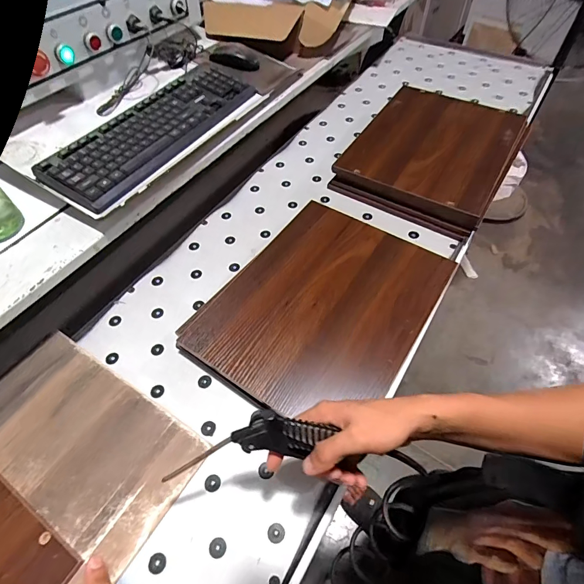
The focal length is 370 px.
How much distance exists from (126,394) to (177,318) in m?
0.14

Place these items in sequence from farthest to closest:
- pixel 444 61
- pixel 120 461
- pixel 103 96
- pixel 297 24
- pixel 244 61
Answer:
pixel 444 61 > pixel 297 24 > pixel 244 61 > pixel 103 96 > pixel 120 461

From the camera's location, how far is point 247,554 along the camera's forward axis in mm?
440

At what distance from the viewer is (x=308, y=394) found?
521 mm

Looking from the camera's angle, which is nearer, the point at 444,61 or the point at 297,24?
the point at 297,24

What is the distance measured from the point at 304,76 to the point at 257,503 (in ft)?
2.87

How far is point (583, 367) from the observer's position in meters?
1.57

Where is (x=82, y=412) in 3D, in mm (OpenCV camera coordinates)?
(-297, 171, 528)

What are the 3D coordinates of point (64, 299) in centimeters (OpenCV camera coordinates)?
(-59.6, 1.9, 97.1)

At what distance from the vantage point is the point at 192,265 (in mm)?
697

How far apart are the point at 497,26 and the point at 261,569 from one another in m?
2.33

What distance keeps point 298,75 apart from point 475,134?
0.42m

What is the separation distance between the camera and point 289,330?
572mm

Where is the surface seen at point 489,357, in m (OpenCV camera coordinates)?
(0.837, 0.280, 1.574)

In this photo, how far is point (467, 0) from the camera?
6.413 feet

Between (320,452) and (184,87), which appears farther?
(184,87)

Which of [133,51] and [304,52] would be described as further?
[304,52]

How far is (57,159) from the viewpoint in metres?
0.58

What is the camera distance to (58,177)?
0.56 m

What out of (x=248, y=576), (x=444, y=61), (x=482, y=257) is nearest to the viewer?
(x=248, y=576)

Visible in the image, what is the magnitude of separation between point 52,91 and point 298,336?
1.933 ft

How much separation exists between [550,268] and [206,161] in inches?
78.41

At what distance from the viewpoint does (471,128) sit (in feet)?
2.74
